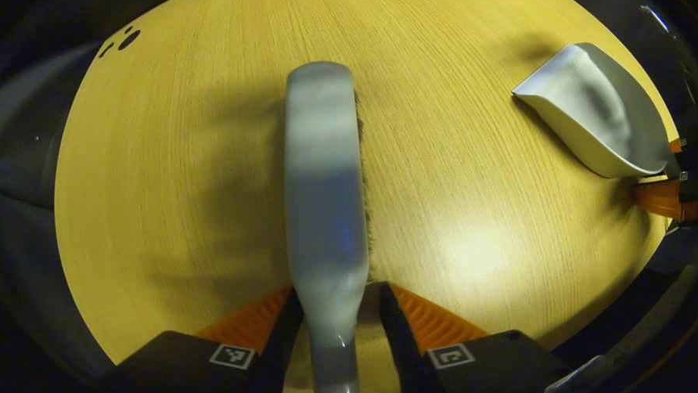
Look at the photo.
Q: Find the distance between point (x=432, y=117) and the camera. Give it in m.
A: Approx. 0.147 meters.
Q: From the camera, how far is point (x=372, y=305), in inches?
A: Approx. 5.3 inches.
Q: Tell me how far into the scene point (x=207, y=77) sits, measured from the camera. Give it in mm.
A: Approx. 152 millimeters.
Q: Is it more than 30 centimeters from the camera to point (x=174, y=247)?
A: Nope.
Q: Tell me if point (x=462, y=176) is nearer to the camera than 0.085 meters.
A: Nope.
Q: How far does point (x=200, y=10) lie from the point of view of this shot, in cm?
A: Approx. 16.4 centimeters.
